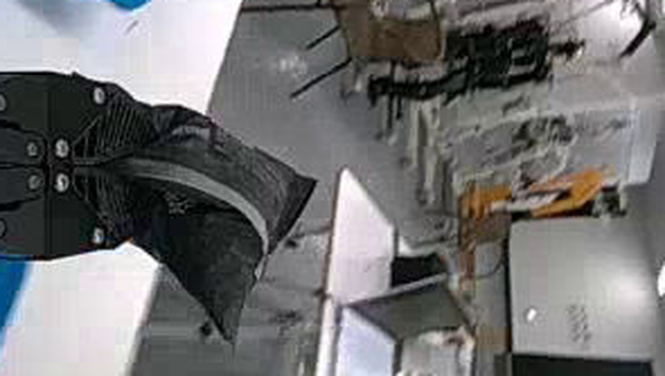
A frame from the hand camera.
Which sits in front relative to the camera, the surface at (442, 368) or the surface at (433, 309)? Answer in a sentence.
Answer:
Of the surface at (442, 368) and the surface at (433, 309), the one in front from the camera's view is the surface at (433, 309).
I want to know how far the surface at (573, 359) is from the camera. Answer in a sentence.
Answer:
Looking through the camera, the surface at (573, 359) is about 9202 millimeters away.
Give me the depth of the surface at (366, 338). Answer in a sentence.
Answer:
Seen from the camera, the surface at (366, 338) lies at a depth of 1187 millimeters.
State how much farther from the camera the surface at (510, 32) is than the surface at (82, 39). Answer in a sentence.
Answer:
The distance from the camera to the surface at (510, 32) exceeds that to the surface at (82, 39) by 2516 millimeters.
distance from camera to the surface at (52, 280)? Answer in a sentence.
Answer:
The surface at (52, 280) sits 417 millimeters from the camera.
